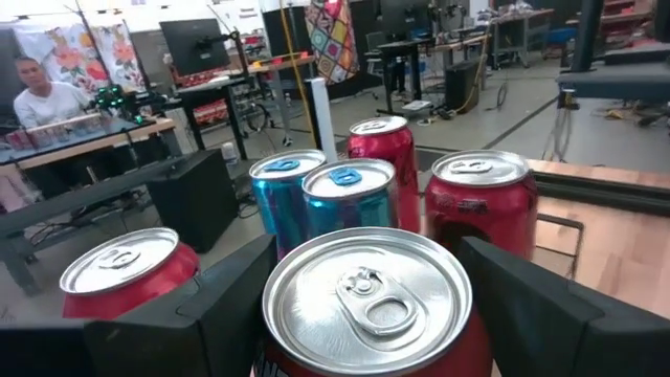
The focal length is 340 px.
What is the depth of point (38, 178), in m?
2.18
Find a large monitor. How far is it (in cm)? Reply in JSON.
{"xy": [199, 57], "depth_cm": 285.6}
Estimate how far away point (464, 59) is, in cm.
468.7
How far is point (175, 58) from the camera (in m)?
2.63
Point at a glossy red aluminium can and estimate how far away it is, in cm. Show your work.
Location: (483, 187)
Edge pixels: (426, 198), (537, 207)
Size in the image = √((537 − 426)² + (207 − 198)²) = 111 px
True size ≈ 6.0 cm
Depth = focal length × true size / size in the image = 340 × 6.0 / 111 = 18.4 cm
